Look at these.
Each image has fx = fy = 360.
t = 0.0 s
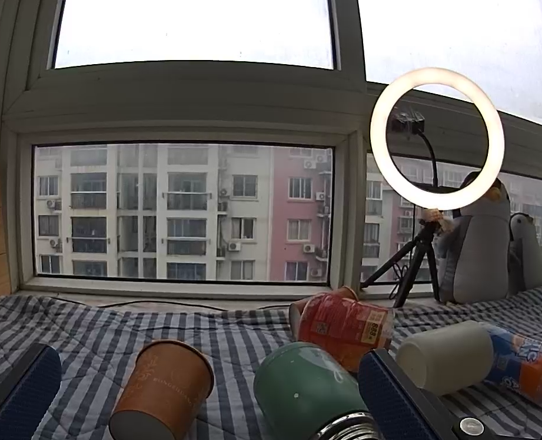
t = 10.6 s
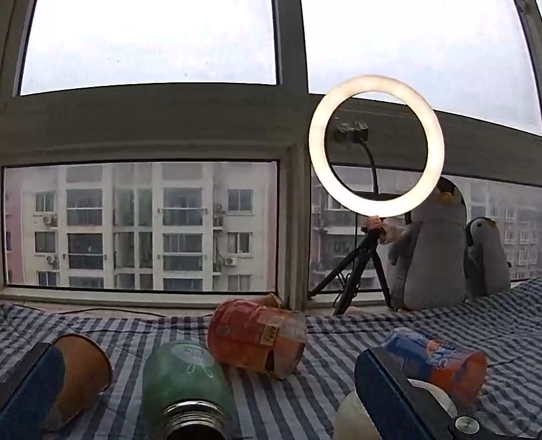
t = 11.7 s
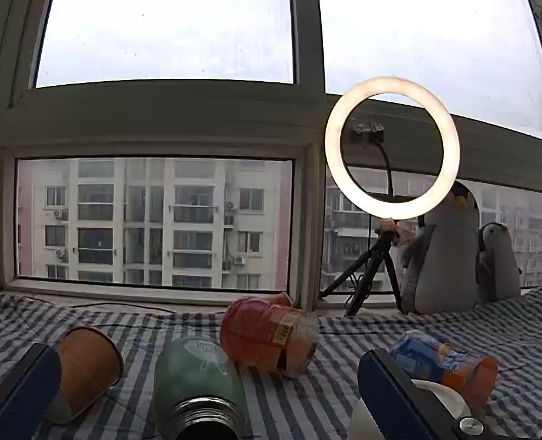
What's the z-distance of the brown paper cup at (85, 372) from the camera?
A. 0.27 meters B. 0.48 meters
A.
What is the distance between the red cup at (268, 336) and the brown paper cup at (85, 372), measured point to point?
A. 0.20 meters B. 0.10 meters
A.
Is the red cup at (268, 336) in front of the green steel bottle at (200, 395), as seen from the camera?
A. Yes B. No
B.
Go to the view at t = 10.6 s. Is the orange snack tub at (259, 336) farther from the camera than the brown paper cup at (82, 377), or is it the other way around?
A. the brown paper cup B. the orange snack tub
B.
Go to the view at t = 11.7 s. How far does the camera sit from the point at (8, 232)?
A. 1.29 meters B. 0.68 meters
B.
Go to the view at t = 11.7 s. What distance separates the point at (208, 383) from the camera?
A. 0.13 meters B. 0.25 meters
B.
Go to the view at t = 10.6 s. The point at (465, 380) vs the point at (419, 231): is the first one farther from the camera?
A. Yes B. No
B.
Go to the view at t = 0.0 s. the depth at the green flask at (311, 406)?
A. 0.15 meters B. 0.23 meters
B.
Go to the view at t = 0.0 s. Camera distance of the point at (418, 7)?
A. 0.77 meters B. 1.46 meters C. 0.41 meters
A.
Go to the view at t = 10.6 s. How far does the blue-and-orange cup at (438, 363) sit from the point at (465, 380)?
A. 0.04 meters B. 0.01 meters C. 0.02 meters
A.
